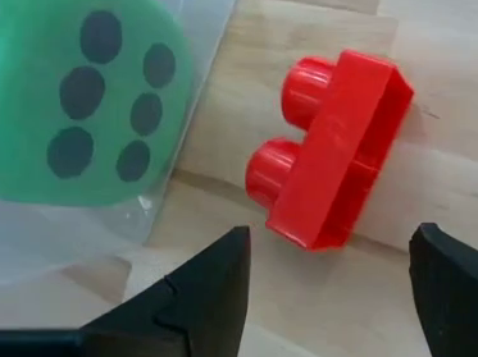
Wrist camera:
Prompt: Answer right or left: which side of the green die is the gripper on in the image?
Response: Right.

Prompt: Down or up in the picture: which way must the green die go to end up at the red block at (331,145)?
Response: Down.

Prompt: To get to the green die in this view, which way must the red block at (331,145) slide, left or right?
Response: Left.

